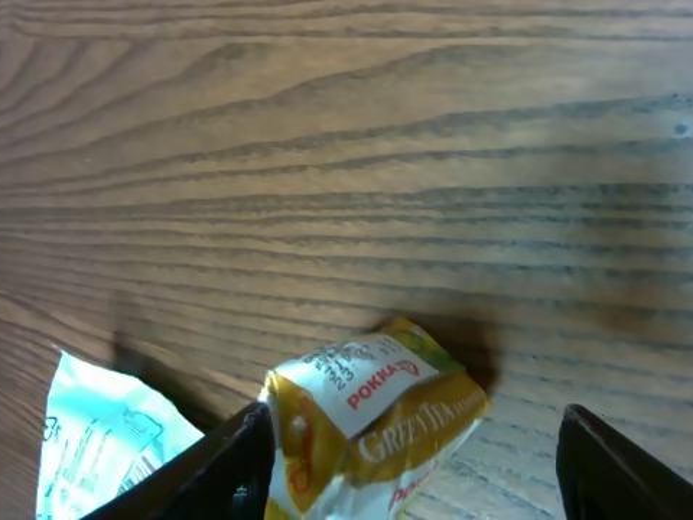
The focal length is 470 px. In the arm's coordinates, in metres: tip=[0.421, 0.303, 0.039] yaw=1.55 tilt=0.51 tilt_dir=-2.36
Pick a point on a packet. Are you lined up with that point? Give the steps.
Packet: pixel (376, 421)
Where the gripper would land: (437, 402)
Offset right in the image ≈ -0.008 m
Offset up in the image ≈ 0.001 m
Image right, in the arm's axes = (cos(yaw), sin(yaw)) = (cos(1.55), sin(1.55)) = (0.021, 1.000)
Image up, in the arm's axes = (-sin(yaw), cos(yaw)) = (-1.000, 0.021)
Move = offset right · image right + offset up · image up = -0.008 · (0.021, 1.000) + 0.001 · (-1.000, 0.021) = (-0.001, -0.008) m
Goal = tip + move = (0.421, 0.303) + (-0.001, -0.008) = (0.420, 0.295) m
Distance to move = √((-0.001)² + (-0.008)²) = 0.008 m
Lined up (within 0.02 m)? 0.008 < 0.02, so yes
